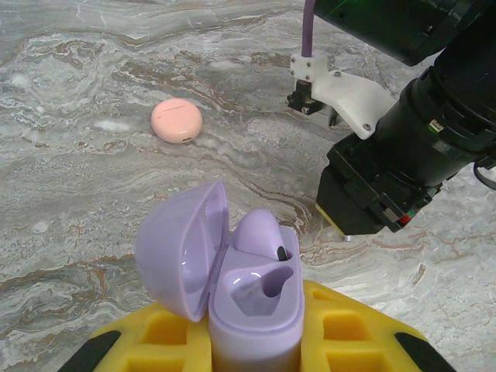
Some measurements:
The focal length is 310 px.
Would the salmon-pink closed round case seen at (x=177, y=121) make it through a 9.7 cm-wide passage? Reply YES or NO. YES
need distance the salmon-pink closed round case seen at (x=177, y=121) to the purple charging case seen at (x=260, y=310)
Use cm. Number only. 25.4
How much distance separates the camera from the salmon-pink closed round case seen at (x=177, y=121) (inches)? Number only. 11.5
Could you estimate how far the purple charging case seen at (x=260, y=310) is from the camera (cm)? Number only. 6.5
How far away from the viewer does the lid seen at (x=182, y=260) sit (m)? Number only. 0.059
